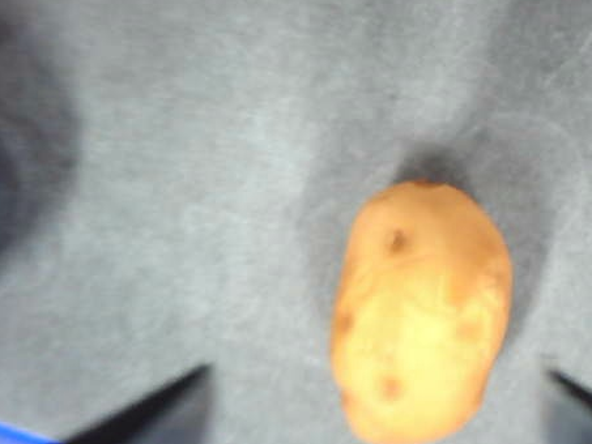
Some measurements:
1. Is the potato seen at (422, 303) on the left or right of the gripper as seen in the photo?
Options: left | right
right
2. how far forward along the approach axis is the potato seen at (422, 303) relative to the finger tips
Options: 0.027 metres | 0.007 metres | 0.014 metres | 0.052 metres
0.052 metres
